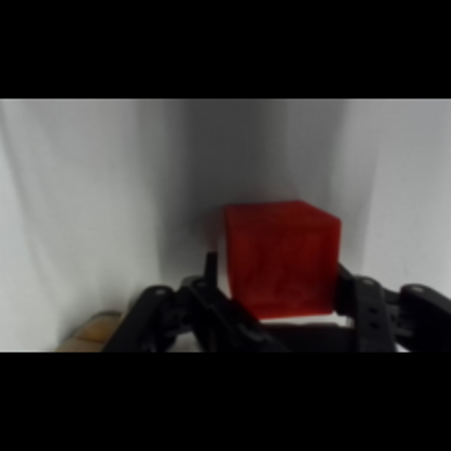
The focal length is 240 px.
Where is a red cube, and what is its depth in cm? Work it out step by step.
Pixel: (282, 256)
Opposite edges: (227, 262), (336, 257)
Size in pixels = √((336 - 227)² + (262 - 257)²) = 109 px
Actual size ≈ 5.3 cm
Distance = focal length × actual size / size in pixels = 240 × 5.3 / 109 = 11.7 cm
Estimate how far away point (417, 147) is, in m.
0.161
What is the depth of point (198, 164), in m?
0.155
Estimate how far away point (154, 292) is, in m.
0.105
